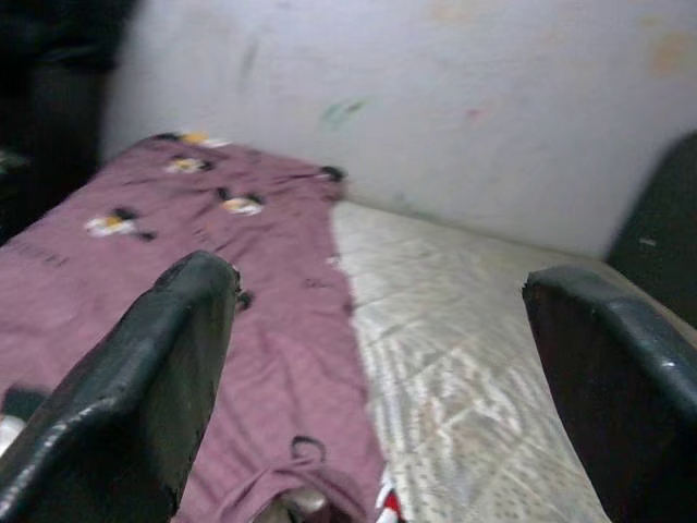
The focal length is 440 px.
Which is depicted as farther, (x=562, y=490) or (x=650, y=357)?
(x=562, y=490)

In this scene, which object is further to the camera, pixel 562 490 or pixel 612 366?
pixel 562 490

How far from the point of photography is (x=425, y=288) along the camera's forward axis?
1.03 m

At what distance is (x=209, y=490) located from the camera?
42.7 centimetres

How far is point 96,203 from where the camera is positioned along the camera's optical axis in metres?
0.90

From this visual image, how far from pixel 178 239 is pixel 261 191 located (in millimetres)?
373

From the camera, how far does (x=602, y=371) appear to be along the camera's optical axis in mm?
73

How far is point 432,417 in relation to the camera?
0.64m

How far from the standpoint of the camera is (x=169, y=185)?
1054 mm

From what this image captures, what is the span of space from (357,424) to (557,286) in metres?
0.50

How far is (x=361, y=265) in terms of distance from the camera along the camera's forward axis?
104.2cm

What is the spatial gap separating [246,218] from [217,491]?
2.276 ft

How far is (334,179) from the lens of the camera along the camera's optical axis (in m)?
1.36

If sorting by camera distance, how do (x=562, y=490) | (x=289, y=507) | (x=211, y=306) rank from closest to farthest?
(x=211, y=306) → (x=289, y=507) → (x=562, y=490)

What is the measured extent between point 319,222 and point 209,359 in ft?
3.55

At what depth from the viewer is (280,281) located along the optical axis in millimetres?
827

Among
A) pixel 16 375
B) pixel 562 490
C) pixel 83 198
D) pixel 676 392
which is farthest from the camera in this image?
pixel 83 198

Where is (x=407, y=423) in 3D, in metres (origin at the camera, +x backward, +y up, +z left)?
(-0.621, -0.232, -0.082)

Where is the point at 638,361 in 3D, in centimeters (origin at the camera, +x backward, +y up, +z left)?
(-6.4, -1.5, -4.2)

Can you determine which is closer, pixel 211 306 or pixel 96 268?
pixel 211 306

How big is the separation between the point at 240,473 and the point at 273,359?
0.19 metres

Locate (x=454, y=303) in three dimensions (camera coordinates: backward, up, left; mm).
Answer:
(-1003, -103, -238)

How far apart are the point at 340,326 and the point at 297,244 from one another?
297 mm
